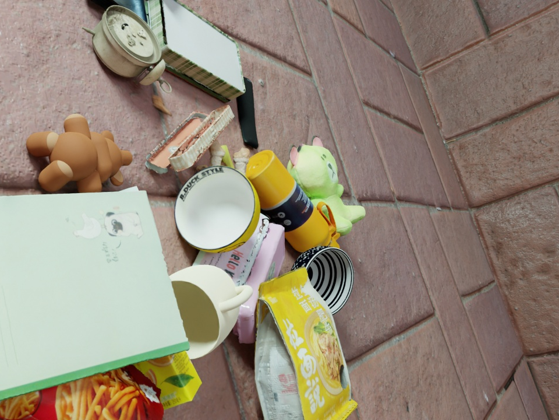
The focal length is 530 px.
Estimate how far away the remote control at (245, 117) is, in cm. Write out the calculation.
Edges: (244, 77), (251, 148)
Physical size parallel to the image plane: about 13.3 cm
Apparent size = sqrt((251 - 244)^2 + (148 - 77)^2) = 71 px
Distance from the camera = focal length * physical size / apparent size = 530 * 13.3 / 71 = 99.3 cm
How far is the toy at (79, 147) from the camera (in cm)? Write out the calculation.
Edges: (28, 152), (131, 153)
Physical size parallel to the image plane: about 11.7 cm
Apparent size = sqrt((131 - 28)^2 + (153 - 152)^2) = 103 px
Distance from the camera = focal length * physical size / apparent size = 530 * 11.7 / 103 = 60.2 cm
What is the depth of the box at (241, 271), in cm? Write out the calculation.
Edges: (199, 252), (253, 342)
Physical size parallel to the image plane: about 15.3 cm
Apparent size = sqrt((253 - 199)^2 + (342 - 252)^2) = 105 px
Distance from the camera = focal length * physical size / apparent size = 530 * 15.3 / 105 = 77.2 cm
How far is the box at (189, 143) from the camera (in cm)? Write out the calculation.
Edges: (156, 172), (228, 105)
Physical size parallel to the image plane: about 14.3 cm
Apparent size = sqrt((228 - 156)^2 + (172 - 105)^2) = 98 px
Distance from the camera = focal length * physical size / apparent size = 530 * 14.3 / 98 = 77.3 cm
